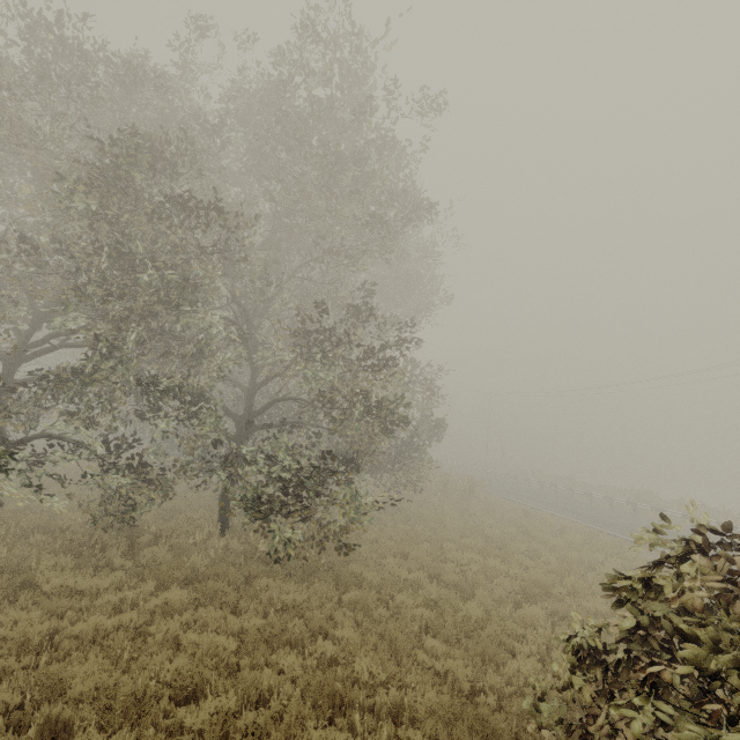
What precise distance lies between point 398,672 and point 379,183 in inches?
475

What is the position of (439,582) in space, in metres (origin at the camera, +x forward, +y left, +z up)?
(10.75, -2.03, -6.16)

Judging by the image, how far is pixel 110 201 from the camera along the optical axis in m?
7.41

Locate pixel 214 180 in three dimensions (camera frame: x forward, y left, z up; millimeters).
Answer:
(11641, 4893, 5948)

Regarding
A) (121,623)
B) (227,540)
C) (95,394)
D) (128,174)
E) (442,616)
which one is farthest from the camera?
(227,540)

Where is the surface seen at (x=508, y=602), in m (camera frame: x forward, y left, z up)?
(9.45, -3.53, -5.95)

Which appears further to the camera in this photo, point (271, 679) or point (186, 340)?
point (186, 340)

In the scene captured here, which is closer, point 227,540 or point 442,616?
point 442,616

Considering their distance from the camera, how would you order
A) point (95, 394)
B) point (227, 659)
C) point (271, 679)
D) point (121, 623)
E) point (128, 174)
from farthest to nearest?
point (95, 394) → point (128, 174) → point (121, 623) → point (227, 659) → point (271, 679)

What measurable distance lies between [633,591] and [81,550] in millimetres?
12478

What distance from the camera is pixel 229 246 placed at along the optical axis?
10.6 metres

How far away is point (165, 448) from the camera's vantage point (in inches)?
910

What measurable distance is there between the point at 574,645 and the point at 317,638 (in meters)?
4.94

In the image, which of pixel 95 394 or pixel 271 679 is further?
pixel 95 394

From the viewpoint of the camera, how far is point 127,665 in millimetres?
5695

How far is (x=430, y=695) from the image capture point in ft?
17.9

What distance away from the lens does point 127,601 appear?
7.68 metres

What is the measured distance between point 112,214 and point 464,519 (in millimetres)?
18105

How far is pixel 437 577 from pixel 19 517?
13.0m

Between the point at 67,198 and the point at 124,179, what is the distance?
1106 mm

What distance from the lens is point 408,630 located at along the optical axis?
7281 mm

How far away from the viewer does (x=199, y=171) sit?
898cm

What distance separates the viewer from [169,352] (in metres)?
9.84
